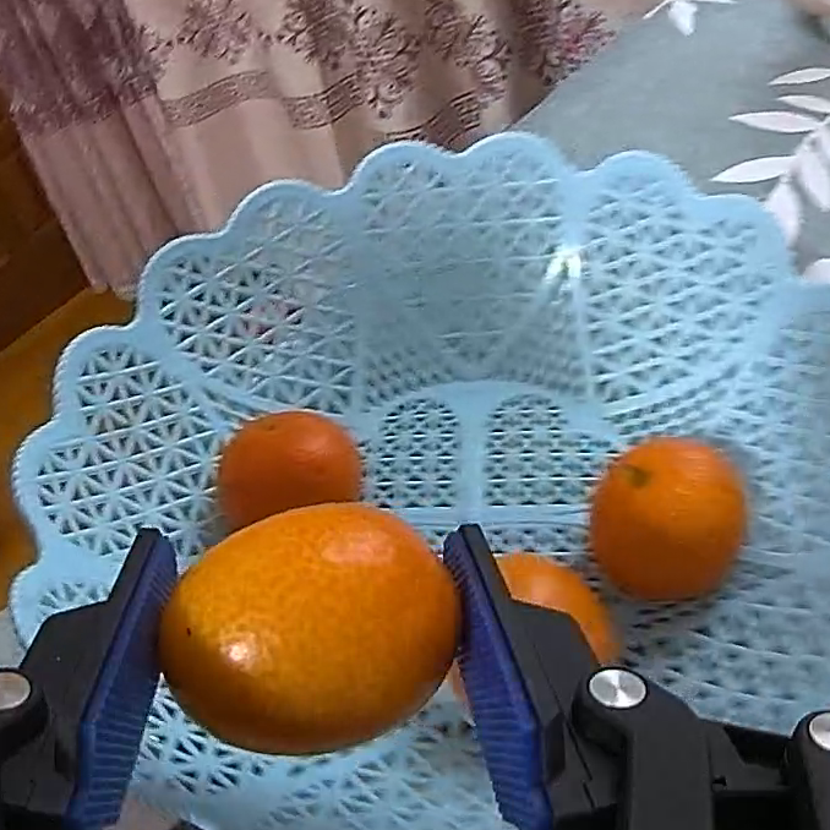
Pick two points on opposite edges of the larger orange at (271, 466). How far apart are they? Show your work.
Physical size ~ 3.7 cm
Endpoints: (216, 480), (355, 447)
Size in the image = sqrt((355 - 216)**2 + (480 - 447)**2) = 143 px
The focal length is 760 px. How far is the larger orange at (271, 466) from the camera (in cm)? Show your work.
Distance = focal length * physical size / size in the image = 760 * 3.7 / 143 = 19.7 cm
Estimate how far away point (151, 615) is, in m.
0.099
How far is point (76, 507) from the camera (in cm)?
18.4
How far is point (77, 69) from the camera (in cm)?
128.2
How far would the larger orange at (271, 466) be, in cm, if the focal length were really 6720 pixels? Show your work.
Distance = focal length * physical size / size in the image = 6720 * 3.7 / 143 = 173.9 cm
